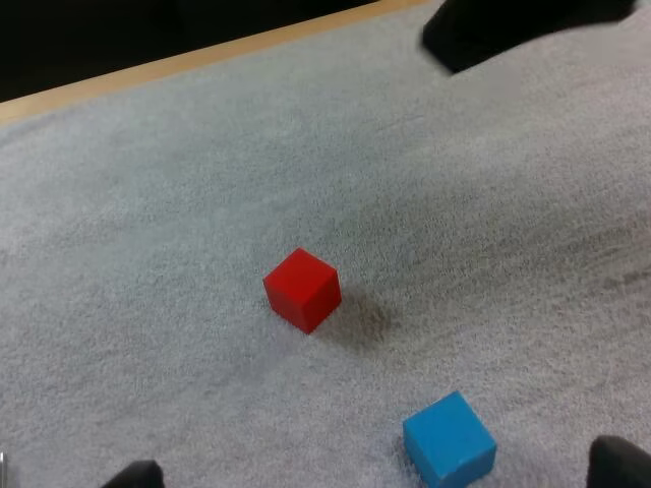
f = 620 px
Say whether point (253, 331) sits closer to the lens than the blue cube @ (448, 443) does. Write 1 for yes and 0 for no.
0
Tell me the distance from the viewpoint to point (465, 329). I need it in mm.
413 millimetres
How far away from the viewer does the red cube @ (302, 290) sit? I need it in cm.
39.9 centimetres
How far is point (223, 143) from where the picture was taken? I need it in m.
0.529 metres
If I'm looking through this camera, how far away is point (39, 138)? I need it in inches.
21.7 inches
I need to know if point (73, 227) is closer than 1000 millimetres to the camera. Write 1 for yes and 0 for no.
1
